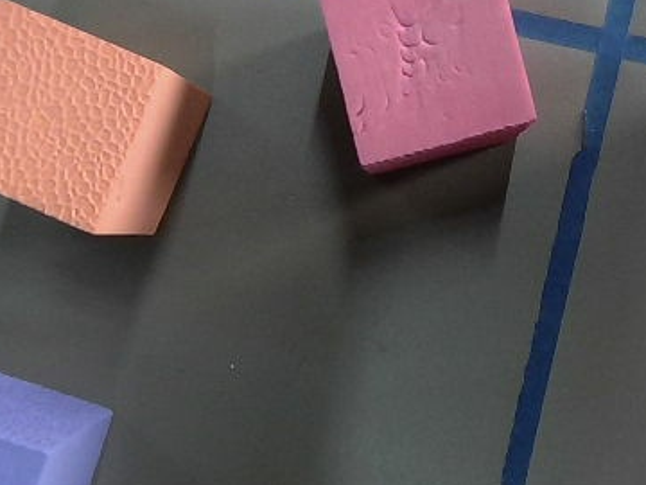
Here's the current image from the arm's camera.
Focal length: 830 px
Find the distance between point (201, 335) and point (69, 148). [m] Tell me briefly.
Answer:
As the crow flies, point (201, 335) to point (69, 148) is 0.095 metres.
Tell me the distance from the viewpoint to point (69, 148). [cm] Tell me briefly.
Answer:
Point (69, 148) is at a depth of 28.0 centimetres.
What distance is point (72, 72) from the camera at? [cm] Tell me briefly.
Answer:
Looking through the camera, point (72, 72) is about 27.9 centimetres away.
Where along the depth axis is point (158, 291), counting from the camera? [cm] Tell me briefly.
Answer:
The depth of point (158, 291) is 33.9 centimetres.
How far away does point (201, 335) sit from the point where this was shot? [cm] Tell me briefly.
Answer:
Looking through the camera, point (201, 335) is about 33.7 centimetres away.
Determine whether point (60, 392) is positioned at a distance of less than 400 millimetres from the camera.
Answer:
yes
